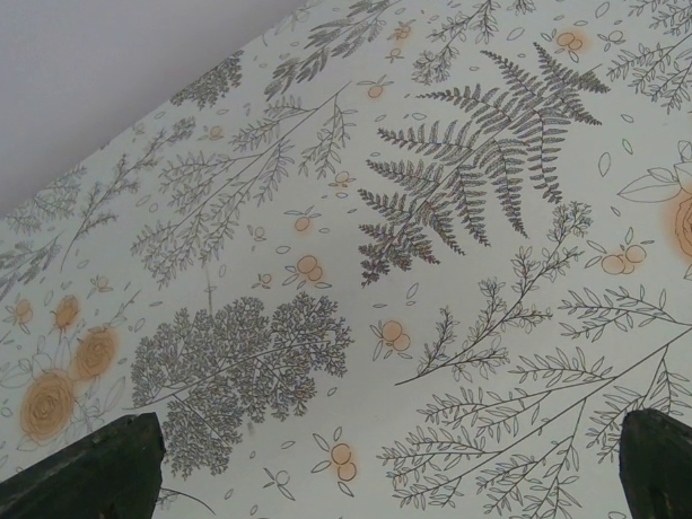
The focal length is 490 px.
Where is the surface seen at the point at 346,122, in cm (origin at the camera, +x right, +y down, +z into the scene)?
(0.0, -7.9, 28.3)

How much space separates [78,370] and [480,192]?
0.821 feet

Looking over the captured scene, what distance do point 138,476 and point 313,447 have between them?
152 millimetres

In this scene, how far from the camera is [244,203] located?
0.290 meters

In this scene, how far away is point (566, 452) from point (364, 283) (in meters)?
0.118

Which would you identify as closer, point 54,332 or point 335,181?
point 335,181

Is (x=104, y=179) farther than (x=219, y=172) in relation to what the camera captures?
Yes

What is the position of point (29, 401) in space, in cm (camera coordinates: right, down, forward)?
(-18.7, 8.4, 30.0)

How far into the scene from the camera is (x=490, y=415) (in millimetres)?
207

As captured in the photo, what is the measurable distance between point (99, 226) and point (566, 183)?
283mm

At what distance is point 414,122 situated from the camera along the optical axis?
267 mm

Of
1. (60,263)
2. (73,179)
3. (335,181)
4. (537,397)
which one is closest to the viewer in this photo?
(537,397)

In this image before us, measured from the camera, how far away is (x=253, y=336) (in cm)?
26.1

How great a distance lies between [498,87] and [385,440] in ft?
0.617

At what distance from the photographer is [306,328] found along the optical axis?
0.251 meters

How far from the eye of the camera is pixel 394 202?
25.6cm

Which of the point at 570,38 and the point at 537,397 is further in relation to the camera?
the point at 570,38

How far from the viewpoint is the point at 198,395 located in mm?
261

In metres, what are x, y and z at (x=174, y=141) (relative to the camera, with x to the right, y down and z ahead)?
(-0.111, -0.077, 0.327)

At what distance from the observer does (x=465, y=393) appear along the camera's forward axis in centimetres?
21.3

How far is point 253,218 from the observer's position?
28.5cm

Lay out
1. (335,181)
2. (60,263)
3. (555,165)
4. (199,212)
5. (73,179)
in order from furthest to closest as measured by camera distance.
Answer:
1. (73,179)
2. (60,263)
3. (199,212)
4. (335,181)
5. (555,165)

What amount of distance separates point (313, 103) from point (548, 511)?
0.801 feet
